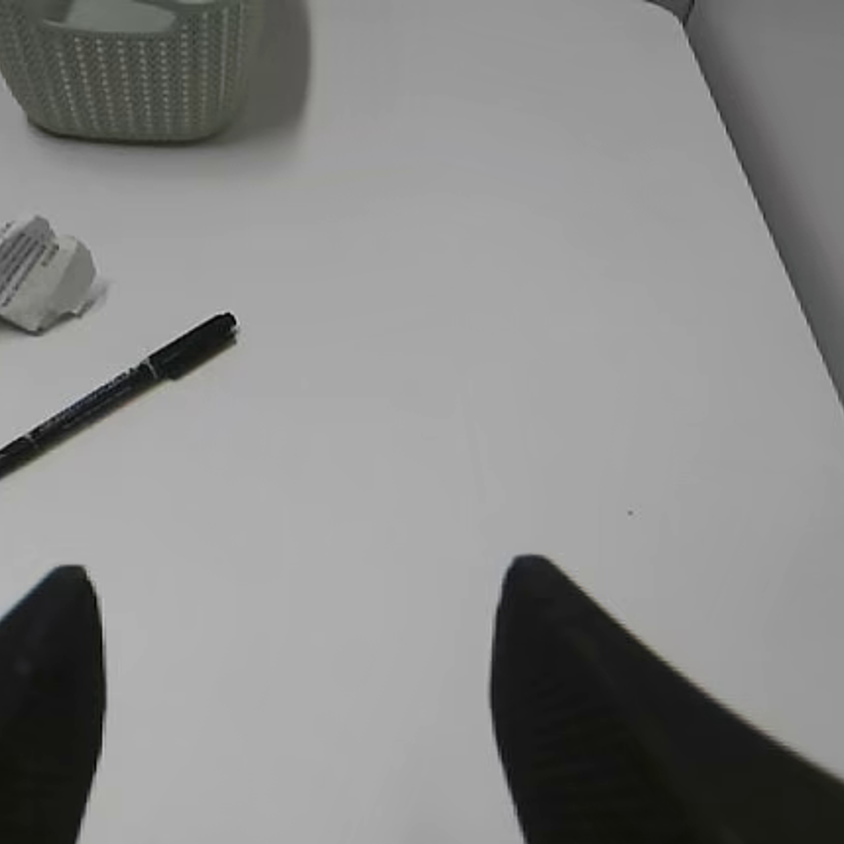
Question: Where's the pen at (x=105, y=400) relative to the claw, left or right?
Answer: Left

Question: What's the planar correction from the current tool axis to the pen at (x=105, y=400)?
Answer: Left: 0.082m, down: 0.087m

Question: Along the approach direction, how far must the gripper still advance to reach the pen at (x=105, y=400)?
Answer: 0.293m

